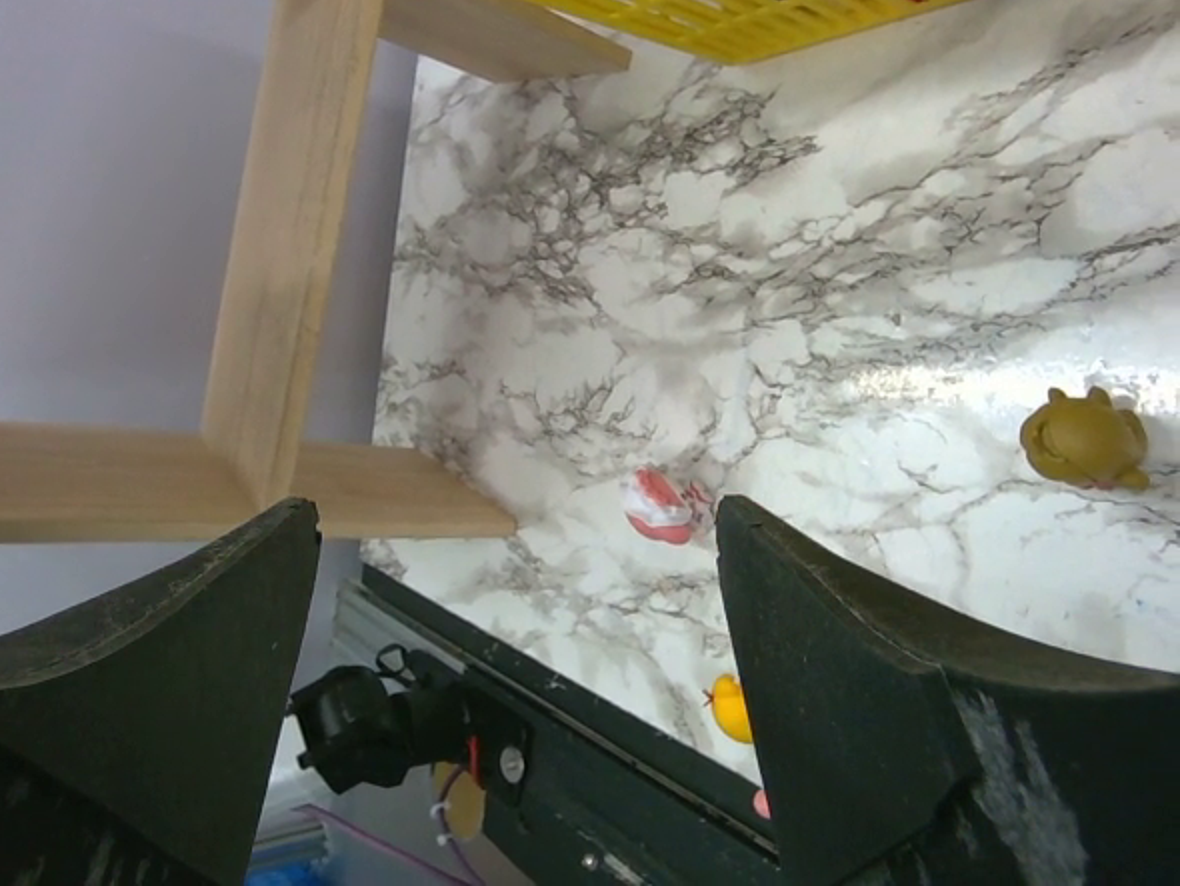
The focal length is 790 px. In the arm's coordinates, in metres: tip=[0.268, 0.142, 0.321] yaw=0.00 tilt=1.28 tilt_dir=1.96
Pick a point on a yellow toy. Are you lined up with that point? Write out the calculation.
Yellow toy: pixel (1089, 445)
Spot straight below the gripper: (1097, 544)
Gap right in the picture: about 0.018 m
Gap up in the picture: about 0.035 m
Picture right, in the arm's axes = (cos(yaw), sin(yaw)) = (cos(0.00), sin(0.00)) = (1.000, 0.000)
Picture up, in the arm's axes = (-sin(yaw), cos(yaw)) = (0.000, 1.000)
Move = gap right * picture right + gap up * picture up = 0.018 * (1.000, 0.000) + 0.035 * (0.000, 1.000) = (0.018, 0.035) m
Target = tip + move = (0.268, 0.142) + (0.018, 0.035) = (0.286, 0.177) m
Distance to move = sqrt(0.018^2 + 0.035^2) = 0.039 m
Lined up (within 0.02 m)? 0.039 >= 0.02, so no
